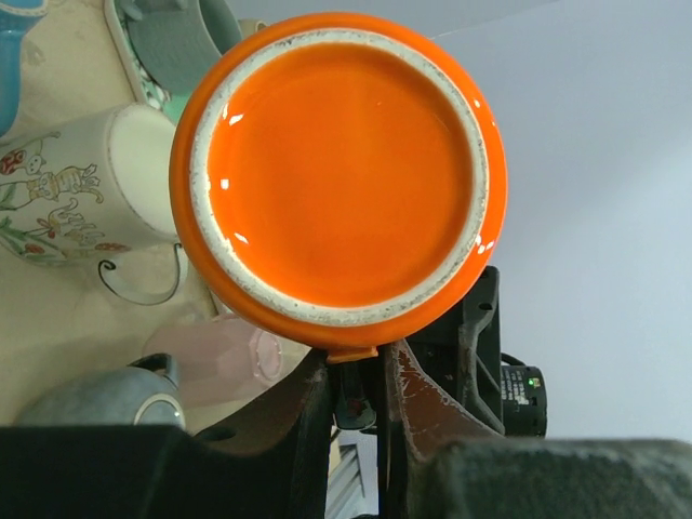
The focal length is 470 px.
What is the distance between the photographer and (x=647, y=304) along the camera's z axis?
0.725 meters

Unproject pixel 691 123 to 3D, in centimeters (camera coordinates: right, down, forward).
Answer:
(57.0, -22.5, 71.2)

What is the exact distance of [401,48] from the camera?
0.112 meters

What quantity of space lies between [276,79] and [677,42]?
88.8 centimetres

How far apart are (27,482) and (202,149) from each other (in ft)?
0.288

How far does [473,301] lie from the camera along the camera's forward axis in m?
0.251

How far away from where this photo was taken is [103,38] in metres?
0.482

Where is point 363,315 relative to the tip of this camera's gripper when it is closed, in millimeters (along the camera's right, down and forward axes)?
(-2, -14, -41)

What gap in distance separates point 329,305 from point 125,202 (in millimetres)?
251

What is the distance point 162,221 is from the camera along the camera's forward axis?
1.122 ft

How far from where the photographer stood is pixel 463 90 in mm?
112

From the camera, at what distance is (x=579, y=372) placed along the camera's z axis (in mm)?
754

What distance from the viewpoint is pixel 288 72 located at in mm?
115

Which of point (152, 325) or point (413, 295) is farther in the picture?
point (152, 325)

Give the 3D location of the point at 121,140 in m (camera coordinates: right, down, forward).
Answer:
(-0.147, -0.079, 0.320)

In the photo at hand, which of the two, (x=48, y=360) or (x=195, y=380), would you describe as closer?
(x=48, y=360)

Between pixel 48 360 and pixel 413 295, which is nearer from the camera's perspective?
pixel 413 295

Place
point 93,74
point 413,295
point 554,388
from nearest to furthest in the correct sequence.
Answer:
point 413,295
point 93,74
point 554,388

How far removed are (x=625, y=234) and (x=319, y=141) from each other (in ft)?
2.572

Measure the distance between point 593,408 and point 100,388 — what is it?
29.08 inches

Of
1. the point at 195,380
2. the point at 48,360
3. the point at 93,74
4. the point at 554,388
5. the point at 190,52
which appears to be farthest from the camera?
the point at 554,388

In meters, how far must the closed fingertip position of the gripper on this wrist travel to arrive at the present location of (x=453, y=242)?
0.052

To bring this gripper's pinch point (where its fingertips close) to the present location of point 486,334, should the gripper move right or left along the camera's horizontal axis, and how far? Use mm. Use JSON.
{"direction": "right", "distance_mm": 74}

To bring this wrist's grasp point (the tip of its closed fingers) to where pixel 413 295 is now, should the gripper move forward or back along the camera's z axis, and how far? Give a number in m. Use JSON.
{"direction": "back", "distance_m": 0.040}

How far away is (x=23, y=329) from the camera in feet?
1.149

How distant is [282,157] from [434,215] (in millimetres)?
40

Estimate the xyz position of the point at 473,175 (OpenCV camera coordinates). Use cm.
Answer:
(3.1, -2.0, 11.1)
